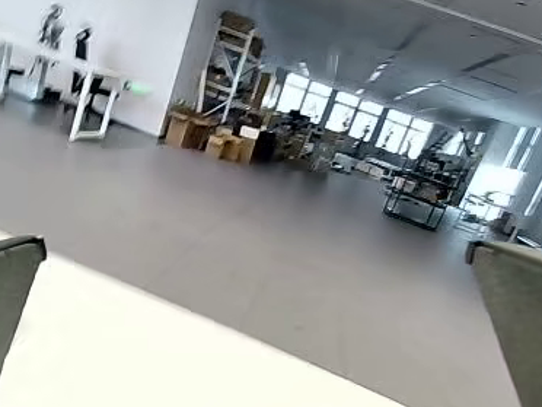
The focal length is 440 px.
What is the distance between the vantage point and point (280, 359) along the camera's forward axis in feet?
1.540

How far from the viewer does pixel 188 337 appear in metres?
0.447

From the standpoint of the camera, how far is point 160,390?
0.367m

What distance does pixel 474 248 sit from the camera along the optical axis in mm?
96

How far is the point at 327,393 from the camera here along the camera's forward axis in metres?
0.440

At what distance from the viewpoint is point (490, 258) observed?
8.9cm

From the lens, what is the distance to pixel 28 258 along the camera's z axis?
0.089 m

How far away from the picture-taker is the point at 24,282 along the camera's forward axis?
0.089 m
